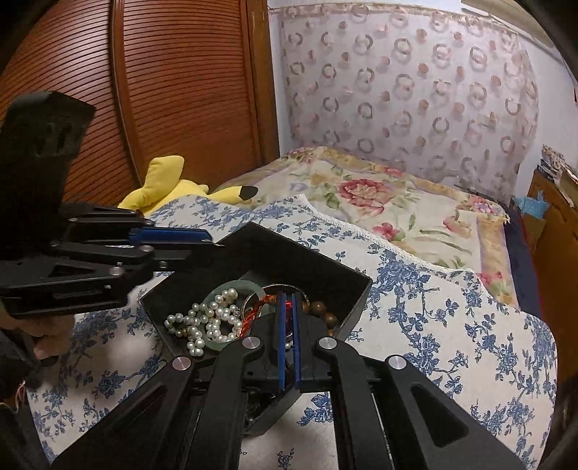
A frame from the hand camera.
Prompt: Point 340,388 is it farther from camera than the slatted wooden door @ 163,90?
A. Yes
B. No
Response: B

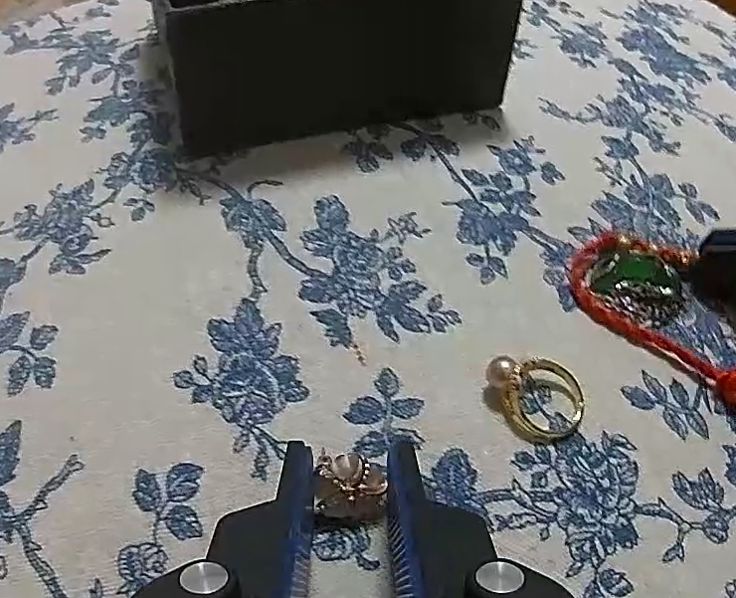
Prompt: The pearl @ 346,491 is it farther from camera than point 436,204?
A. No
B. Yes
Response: A

